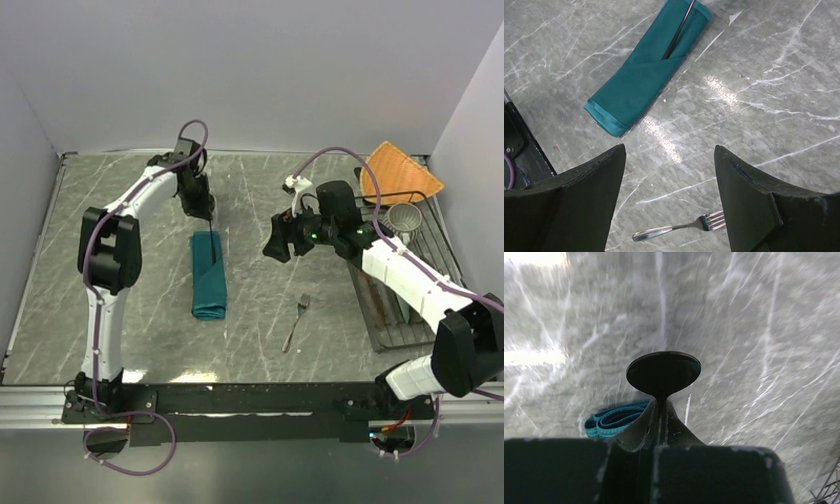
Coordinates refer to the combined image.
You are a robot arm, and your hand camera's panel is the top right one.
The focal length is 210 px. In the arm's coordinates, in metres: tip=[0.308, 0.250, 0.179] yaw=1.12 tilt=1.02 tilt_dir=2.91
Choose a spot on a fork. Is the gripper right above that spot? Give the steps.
Fork: at (677, 227)
Spot straight below the gripper: (710, 148)
Offset right in the image ~ -0.053 m
Offset up in the image ~ -0.119 m
Image right, in the arm's axes = (cos(yaw), sin(yaw)) = (cos(1.12), sin(1.12)) = (0.436, 0.900)
Image up, in the arm's axes = (-sin(yaw), cos(yaw)) = (-0.900, 0.436)
Move = offset right * image right + offset up * image up = -0.053 * (0.436, 0.900) + (-0.119) * (-0.900, 0.436) = (0.084, -0.100) m
Target = tip + move = (0.308, 0.250) + (0.084, -0.100) = (0.392, 0.150) m
Distance to move = sqrt(0.084**2 + (-0.100)**2) = 0.131 m
Lined up (within 0.02 m)? 0.131 >= 0.02, so no
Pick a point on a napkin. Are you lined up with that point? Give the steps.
Napkin: at (645, 79)
Spot straight below the gripper: (710, 148)
Offset right in the image ~ -0.096 m
Offset up in the image ~ 0.109 m
Image right, in the arm's axes = (cos(yaw), sin(yaw)) = (cos(1.12), sin(1.12)) = (0.436, 0.900)
Image up, in the arm's axes = (-sin(yaw), cos(yaw)) = (-0.900, 0.436)
Move = offset right * image right + offset up * image up = -0.096 * (0.436, 0.900) + 0.109 * (-0.900, 0.436) = (-0.140, -0.039) m
Target = tip + move = (0.308, 0.250) + (-0.140, -0.039) = (0.168, 0.211) m
Distance to move = sqrt((-0.140)**2 + (-0.039)**2) = 0.145 m
Lined up (within 0.02 m)? 0.145 >= 0.02, so no
